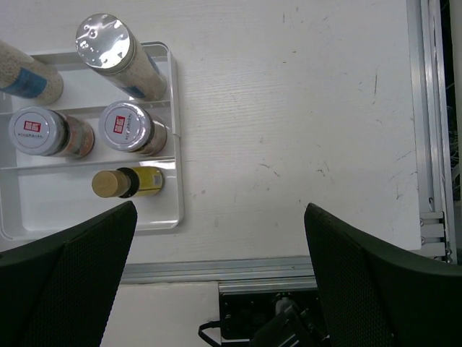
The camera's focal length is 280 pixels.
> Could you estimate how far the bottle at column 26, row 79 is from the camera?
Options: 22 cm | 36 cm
36 cm
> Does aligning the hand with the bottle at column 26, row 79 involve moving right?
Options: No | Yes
No
